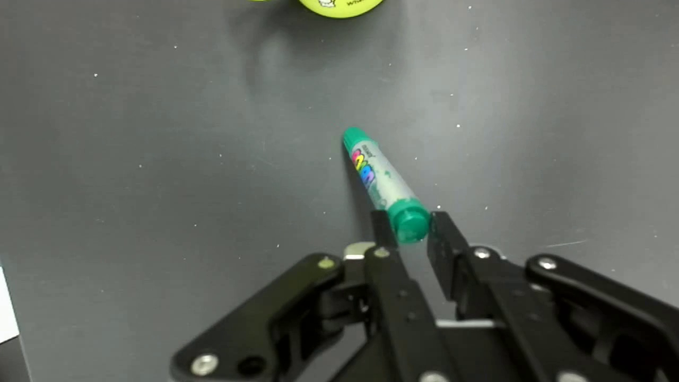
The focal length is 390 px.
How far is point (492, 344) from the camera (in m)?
0.090
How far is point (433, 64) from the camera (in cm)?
27.0
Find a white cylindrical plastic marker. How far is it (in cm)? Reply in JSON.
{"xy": [385, 178], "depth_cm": 20.0}
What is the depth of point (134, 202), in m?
0.299
